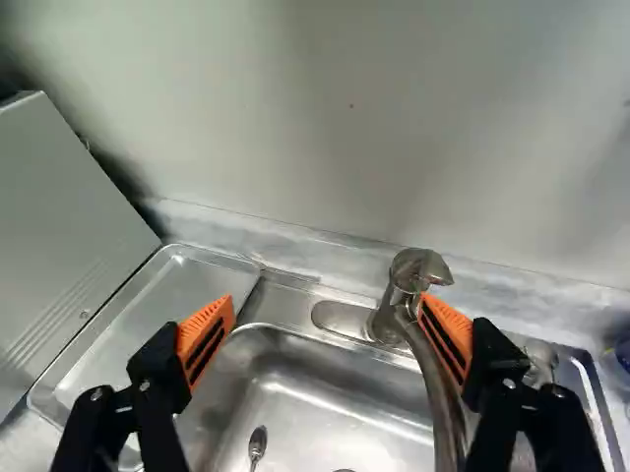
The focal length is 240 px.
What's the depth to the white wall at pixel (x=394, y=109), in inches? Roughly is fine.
9

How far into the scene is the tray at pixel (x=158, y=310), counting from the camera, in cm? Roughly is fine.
42

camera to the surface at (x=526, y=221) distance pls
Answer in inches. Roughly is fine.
11

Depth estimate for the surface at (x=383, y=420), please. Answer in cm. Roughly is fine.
45

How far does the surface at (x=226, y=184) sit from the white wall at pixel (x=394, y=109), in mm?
284

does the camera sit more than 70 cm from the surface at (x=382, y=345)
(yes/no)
no

